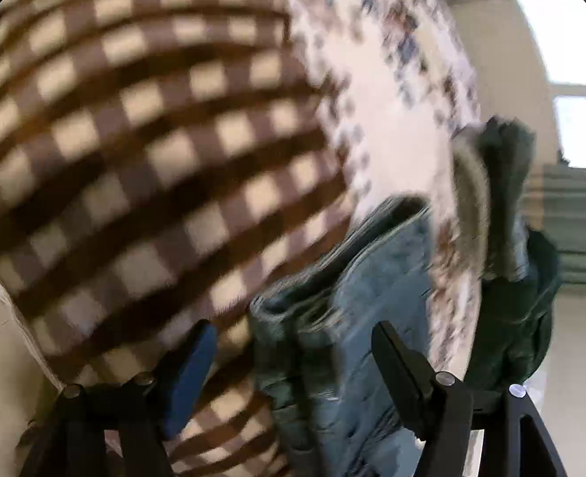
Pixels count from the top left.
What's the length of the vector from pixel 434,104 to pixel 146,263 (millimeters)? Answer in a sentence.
From pixel 434,104 to pixel 146,263 it is 527 millimeters.

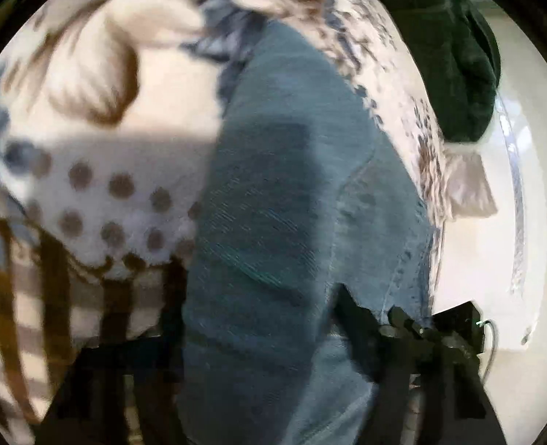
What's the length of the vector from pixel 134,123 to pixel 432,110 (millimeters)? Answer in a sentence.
From pixel 134,123 to pixel 432,110 it is 778 millimeters.

